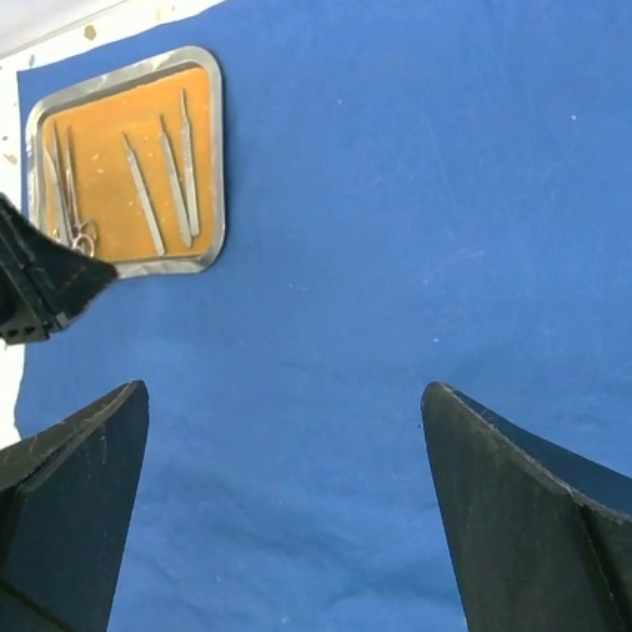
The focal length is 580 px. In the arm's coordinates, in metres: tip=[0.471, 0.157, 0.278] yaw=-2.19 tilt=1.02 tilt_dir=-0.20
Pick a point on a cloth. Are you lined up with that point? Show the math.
Cloth: at (490, 167)
Where the gripper would land if it went straight down: (513, 357)
Offset right in the picture ≈ -0.012 m
Offset up in the picture ≈ 0.119 m
Picture right, in the arm's axes = (cos(yaw), sin(yaw)) = (cos(-2.19), sin(-2.19)) = (-0.580, -0.814)
Picture up, in the arm's axes = (-sin(yaw), cos(yaw)) = (0.814, -0.580)
Move = offset right × picture right + offset up × picture up = -0.012 × (-0.580, -0.814) + 0.119 × (0.814, -0.580) = (0.104, -0.059) m
Target = tip + move = (0.471, 0.157) + (0.104, -0.059) = (0.575, 0.098) m
Length of the move = √(0.104² + (-0.059)²) = 0.120 m
Lined up (within 0.02 m)? 0.120 ≥ 0.02, so no
